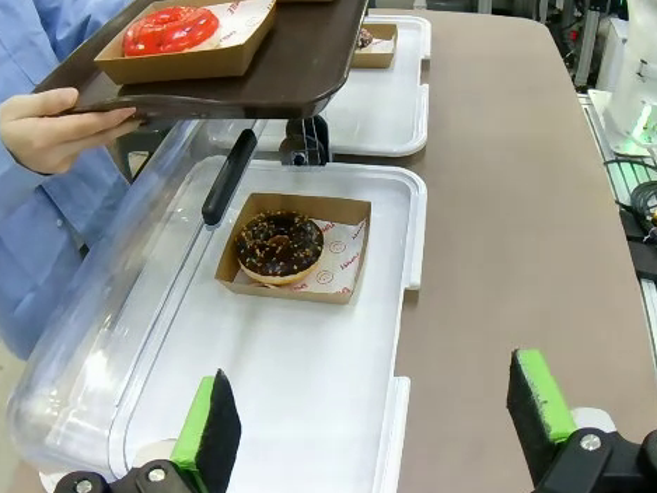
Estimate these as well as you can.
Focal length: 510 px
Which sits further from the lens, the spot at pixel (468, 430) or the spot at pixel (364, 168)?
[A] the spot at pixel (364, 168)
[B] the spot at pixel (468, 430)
A
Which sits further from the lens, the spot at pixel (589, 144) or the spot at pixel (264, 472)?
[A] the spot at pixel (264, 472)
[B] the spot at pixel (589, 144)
B
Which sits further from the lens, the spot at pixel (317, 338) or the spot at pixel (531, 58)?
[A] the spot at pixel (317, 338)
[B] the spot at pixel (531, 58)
B
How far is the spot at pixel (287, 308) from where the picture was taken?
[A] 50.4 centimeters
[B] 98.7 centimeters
A
